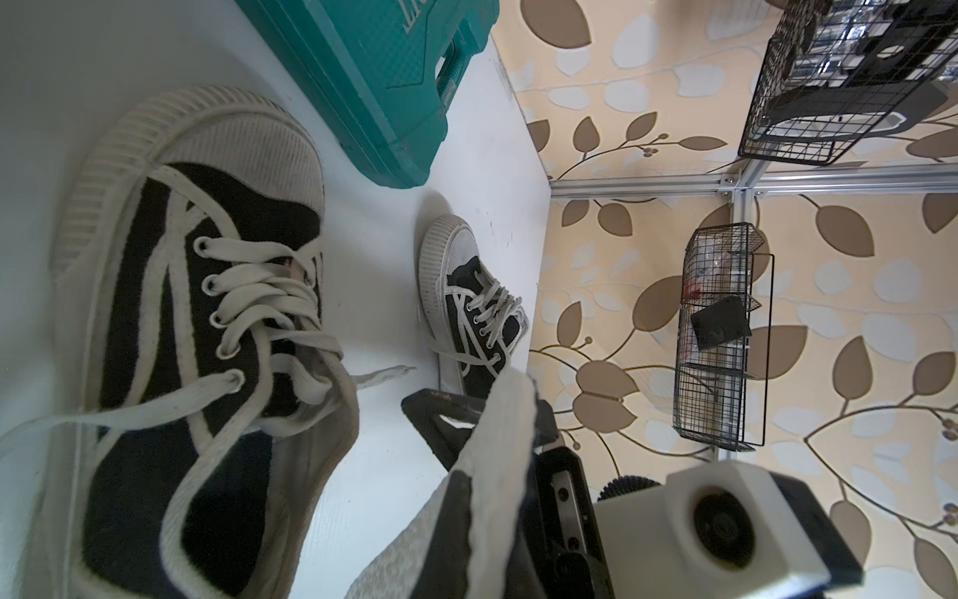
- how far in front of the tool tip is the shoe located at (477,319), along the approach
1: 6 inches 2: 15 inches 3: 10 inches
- 3
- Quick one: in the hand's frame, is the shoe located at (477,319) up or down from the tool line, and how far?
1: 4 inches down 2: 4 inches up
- 1
